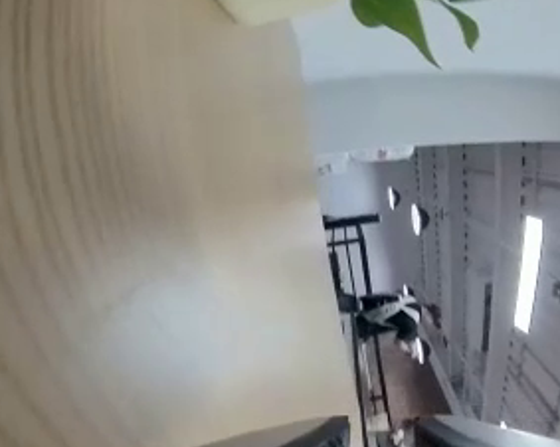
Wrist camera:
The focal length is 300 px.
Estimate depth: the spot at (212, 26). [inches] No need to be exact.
around 6 inches
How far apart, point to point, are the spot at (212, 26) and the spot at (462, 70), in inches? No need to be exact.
around 40 inches
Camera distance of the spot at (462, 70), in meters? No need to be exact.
around 0.84 meters
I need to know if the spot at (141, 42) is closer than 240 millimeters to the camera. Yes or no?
yes
